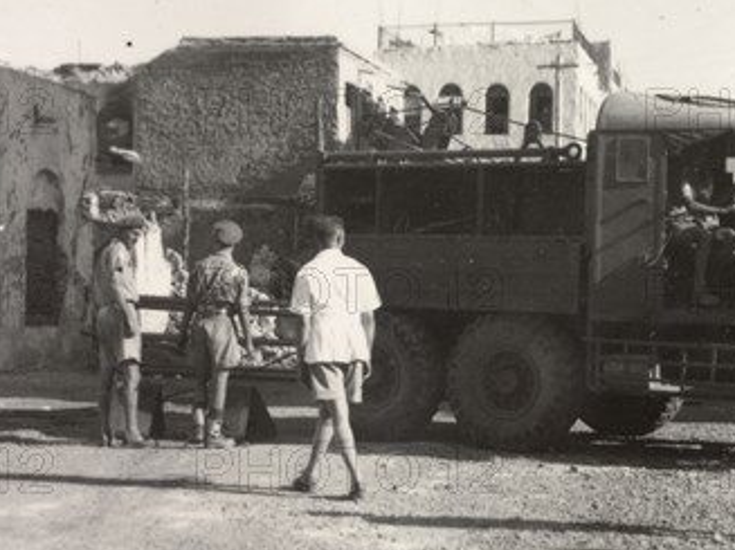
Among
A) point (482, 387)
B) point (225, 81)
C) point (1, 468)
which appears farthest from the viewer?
point (225, 81)

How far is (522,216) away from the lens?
10770 mm

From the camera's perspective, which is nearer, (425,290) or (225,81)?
(425,290)

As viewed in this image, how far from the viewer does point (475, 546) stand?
623cm

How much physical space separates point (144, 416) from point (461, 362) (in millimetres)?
2868

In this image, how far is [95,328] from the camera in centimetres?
1002

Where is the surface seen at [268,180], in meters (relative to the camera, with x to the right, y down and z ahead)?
(-2.59, -2.48, 32.03)

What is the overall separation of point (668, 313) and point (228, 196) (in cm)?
2375

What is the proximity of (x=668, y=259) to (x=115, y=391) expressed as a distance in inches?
182

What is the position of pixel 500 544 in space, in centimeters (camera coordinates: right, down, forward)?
(69, 141, 628)

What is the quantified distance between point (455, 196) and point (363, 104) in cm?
2100

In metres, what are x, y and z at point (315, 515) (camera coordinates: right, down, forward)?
(-0.30, 1.39, 7.00)

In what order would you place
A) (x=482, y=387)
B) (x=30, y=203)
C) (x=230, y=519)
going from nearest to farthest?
(x=230, y=519)
(x=482, y=387)
(x=30, y=203)

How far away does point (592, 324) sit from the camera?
9.87 m

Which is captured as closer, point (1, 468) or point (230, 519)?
point (230, 519)

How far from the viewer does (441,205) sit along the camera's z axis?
1110cm

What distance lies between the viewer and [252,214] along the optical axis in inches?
1270

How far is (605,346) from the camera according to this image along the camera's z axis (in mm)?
9819

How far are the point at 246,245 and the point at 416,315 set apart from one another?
22004 mm

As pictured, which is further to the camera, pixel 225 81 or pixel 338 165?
pixel 225 81

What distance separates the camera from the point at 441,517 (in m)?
7.02

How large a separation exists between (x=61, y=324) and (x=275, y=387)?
4.40 metres

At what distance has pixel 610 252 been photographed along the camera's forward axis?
9.73m
